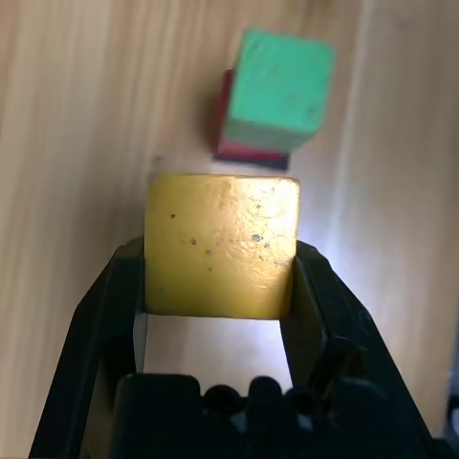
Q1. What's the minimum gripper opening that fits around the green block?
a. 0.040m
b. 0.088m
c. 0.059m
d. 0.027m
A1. a

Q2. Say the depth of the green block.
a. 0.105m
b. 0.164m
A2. b

